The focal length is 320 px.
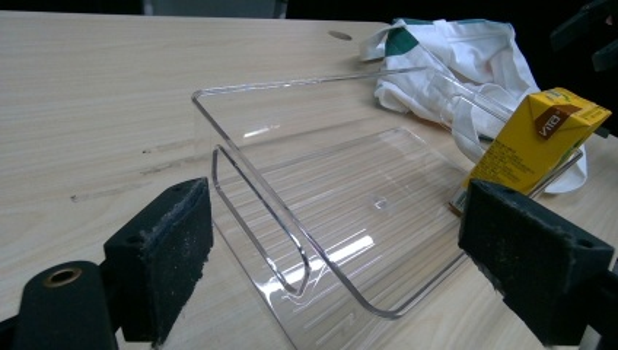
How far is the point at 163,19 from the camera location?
0.465 meters

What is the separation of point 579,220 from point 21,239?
462mm

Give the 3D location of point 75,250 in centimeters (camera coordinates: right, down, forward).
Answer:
(-13.2, 4.3, 17.8)

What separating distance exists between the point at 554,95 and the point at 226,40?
0.405 metres

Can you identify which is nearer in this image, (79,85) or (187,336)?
(187,336)

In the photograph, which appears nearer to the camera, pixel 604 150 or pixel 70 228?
pixel 70 228

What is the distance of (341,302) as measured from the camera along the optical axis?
192 millimetres

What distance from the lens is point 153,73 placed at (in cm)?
34.1

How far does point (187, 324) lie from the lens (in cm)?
16.3

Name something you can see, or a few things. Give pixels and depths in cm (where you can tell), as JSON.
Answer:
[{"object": "yellow drink carton", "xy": [535, 137], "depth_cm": 20.9}, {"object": "white cloth bag", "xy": [451, 56], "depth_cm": 44.2}, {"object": "clear plastic bin", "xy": [343, 212]}]

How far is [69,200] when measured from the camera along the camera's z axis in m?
0.201

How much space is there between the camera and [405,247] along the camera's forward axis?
0.239m

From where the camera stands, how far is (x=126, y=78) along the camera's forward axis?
323 millimetres

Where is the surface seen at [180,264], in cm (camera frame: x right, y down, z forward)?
(-3.1, 2.2, 7.6)

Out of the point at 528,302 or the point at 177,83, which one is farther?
the point at 177,83

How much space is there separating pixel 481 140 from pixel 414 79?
0.120m

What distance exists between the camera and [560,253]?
65mm

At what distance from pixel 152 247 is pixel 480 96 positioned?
1.319ft
